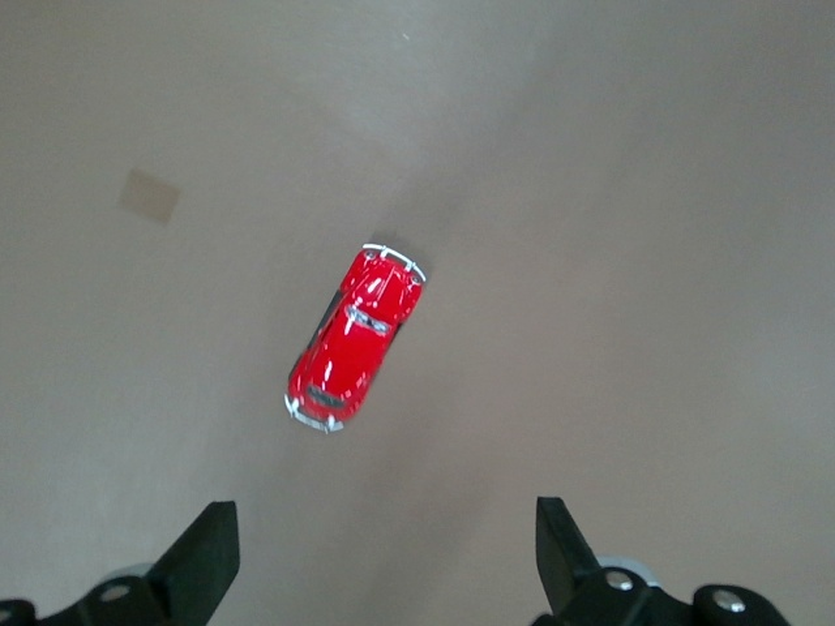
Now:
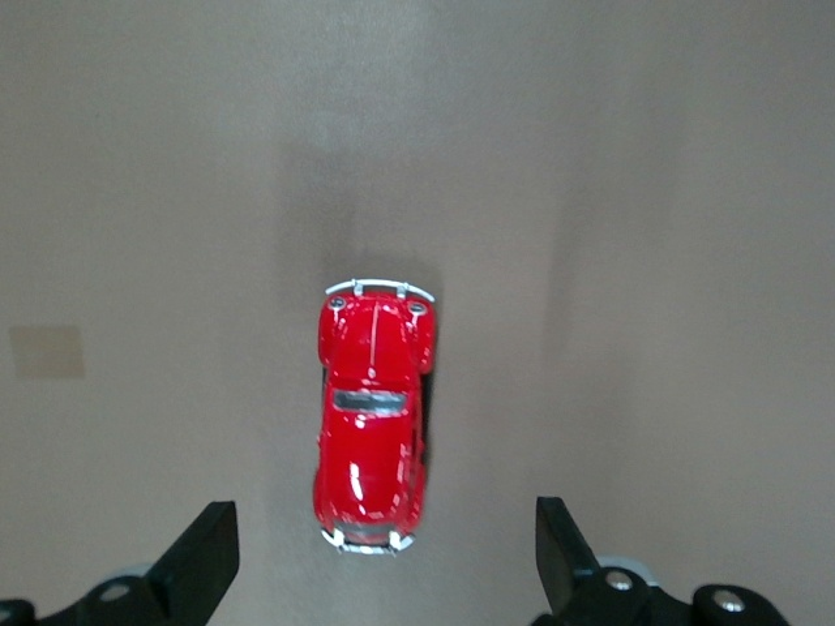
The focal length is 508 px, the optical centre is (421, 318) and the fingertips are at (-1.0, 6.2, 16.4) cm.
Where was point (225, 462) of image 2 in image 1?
[237, 324]
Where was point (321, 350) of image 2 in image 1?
[346, 279]
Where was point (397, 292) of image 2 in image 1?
[406, 266]
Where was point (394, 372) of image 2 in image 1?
[388, 310]
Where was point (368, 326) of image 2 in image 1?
[382, 279]
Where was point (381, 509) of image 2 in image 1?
[335, 393]
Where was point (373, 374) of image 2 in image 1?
[375, 306]
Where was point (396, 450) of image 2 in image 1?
[364, 361]
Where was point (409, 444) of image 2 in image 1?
[378, 356]
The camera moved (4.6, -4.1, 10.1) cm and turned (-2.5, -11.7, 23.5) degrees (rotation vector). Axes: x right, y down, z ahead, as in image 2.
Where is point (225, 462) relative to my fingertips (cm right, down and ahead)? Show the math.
In image 1: (237, 324)
Lens distortion: small
Corrected for the turn = (237, 324) rotated by (2.5, 11.7, -23.5) degrees = (357, 351)
Shift in x = 357 − 225 = 132 px
Pixels from centre = 357 − 421 = -64 px
Depth = (focal length × move right − pixels from centre × move ahead) ÷ shift = (508 × 4.6 − (-64) × 10.1) ÷ 132 = (2336.8 − (-646.4)) ÷ 132 = 2983.2 ÷ 132 = 22.6 cm
Right of the camera ≈ -8.9 cm
Down from the camera ≈ 6.5 cm
From the fingertips = (right, down, depth) − fingertips = (-8.9, 6.5, 22.6) − (-1.0, 6.2, 16.4) = (-7.9, 0.3, 6.2) cm
Between the fingers? no
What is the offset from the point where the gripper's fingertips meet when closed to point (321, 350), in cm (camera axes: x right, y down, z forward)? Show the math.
In image 1: (346, 279)
Lens distortion: small
Corrected for the turn = (346, 279) rotated by (2.5, 11.7, -23.5) degrees = (434, 270)
Shift in x = 434 − 321 = 113 px
Pixels from centre = 434 − 421 = 13 px
Depth = (focal length × move right − pixels from centre × move ahead) ÷ shift = (508 × 4.6 − 13 × 10.1) ÷ 113 = (2336.8 − 131.3) ÷ 113 = 2205.5 ÷ 113 = 19.5 cm
Right of the camera = (x − centre x) × depth ÷ focal length = (321 − 421) × 19.5 ÷ 508 = -3.8 cm
Down from the camera = (y − centre y) × depth ÷ focal length = (350 − 318) × 19.5 ÷ 508 = 1.2 cm
From the fingertips = (right, down, depth) − fingertips = (-3.8, 1.2, 19.5) − (-1.0, 6.2, 16.4) = (-2.8, -5.0, 3.1) cm
Between the fingers? no
